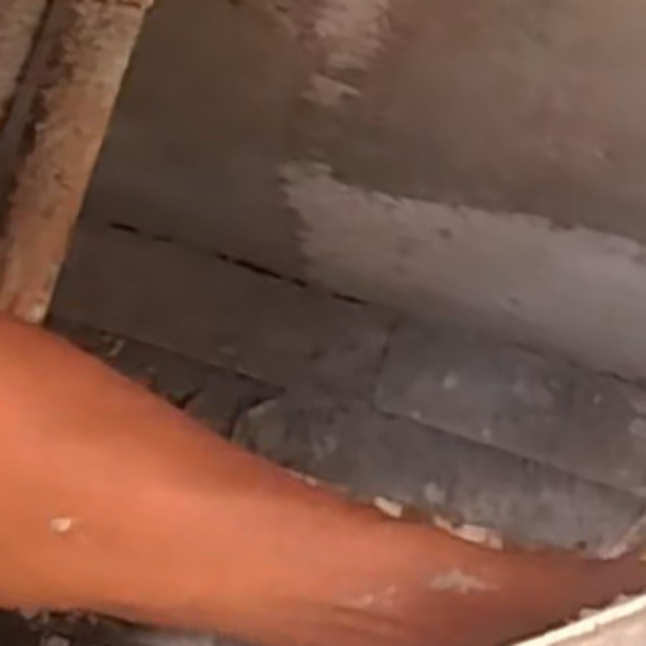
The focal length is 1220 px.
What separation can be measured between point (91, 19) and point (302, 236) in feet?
3.487

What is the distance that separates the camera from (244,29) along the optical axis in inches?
43.84

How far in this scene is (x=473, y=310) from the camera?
198.6cm

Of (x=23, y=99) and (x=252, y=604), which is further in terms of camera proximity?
(x=23, y=99)

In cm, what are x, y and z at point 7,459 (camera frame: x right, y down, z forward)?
(-9.8, 4.2, 38.1)

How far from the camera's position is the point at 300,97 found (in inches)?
48.84

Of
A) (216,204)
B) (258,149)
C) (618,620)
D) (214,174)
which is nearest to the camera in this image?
(618,620)

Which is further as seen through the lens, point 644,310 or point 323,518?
point 644,310

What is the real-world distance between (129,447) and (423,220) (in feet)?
3.929

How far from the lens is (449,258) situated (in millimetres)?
1701

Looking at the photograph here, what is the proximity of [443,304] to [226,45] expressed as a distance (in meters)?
0.915

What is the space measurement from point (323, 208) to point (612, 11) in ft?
2.573

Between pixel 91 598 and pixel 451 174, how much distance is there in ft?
3.336

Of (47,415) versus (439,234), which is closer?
(47,415)

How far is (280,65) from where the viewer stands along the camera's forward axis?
1182 mm

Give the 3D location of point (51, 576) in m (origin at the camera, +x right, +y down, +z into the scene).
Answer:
(-0.086, 0.080, 0.393)

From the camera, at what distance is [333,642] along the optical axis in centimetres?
42.2

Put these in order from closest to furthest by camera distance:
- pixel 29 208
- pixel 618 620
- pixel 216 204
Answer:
pixel 618 620 → pixel 29 208 → pixel 216 204

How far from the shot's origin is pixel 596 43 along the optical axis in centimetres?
94.4

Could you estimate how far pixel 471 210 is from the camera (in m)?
1.463

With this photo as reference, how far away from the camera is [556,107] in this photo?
1.090 meters

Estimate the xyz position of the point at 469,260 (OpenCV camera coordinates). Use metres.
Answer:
(0.201, -0.086, 1.684)

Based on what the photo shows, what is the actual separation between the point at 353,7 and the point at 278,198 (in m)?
0.658
